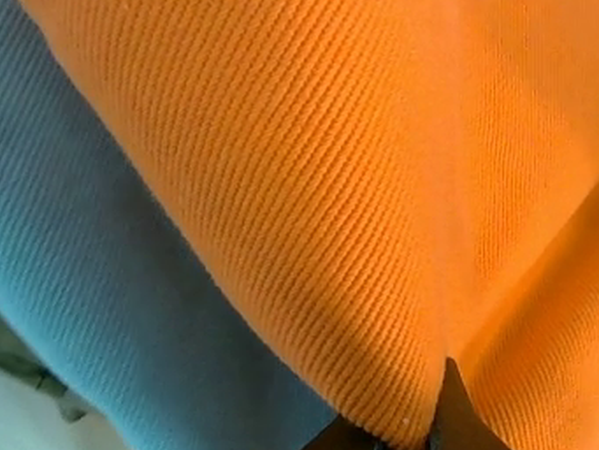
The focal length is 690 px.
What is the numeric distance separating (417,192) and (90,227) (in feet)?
0.18

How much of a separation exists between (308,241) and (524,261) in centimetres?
8.8

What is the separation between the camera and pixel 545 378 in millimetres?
149

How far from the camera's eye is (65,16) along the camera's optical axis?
9.8 cm

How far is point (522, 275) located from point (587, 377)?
0.096ft

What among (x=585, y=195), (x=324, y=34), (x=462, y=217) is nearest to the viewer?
(x=324, y=34)

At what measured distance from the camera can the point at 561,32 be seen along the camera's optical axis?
186 mm

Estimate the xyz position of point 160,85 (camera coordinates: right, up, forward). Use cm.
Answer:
(-1.8, 1.8, 9.6)

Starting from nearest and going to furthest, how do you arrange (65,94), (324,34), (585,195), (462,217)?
(324,34), (65,94), (462,217), (585,195)

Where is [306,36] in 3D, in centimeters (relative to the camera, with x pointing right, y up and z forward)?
(0.1, 2.4, 9.3)

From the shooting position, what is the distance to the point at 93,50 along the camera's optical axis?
0.10 metres

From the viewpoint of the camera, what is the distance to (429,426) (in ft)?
0.32

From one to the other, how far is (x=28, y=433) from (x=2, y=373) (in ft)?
0.07

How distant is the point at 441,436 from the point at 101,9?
73mm

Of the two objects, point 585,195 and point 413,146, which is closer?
point 413,146

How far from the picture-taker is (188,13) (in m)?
0.09

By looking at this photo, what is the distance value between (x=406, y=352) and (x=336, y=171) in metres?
0.03

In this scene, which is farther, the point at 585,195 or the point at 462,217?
the point at 585,195

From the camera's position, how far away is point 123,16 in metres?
0.10

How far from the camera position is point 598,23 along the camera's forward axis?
7.81 inches

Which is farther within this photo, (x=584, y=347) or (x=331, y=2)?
(x=584, y=347)

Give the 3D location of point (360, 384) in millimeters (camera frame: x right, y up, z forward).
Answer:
(9, -23, 97)

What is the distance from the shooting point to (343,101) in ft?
0.31
